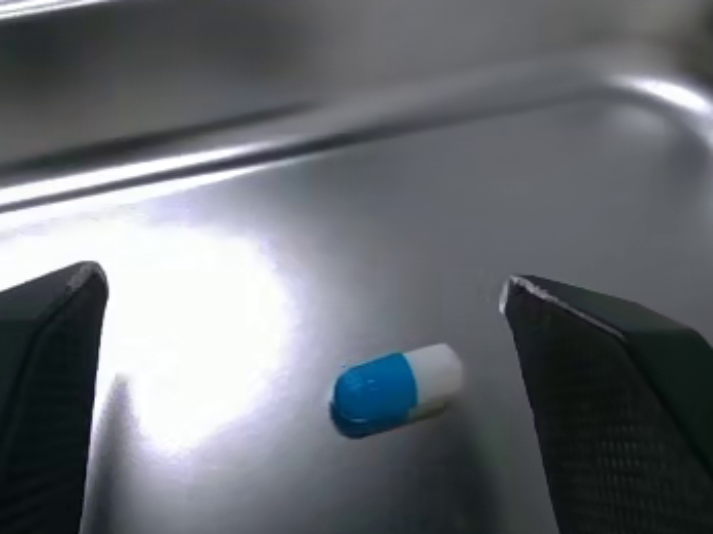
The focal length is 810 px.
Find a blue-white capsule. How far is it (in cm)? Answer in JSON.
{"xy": [399, 389], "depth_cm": 11.2}
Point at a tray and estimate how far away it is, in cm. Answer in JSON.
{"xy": [309, 128], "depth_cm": 13.2}
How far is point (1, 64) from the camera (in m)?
0.118
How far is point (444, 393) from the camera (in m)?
0.114
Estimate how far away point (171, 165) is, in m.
0.130
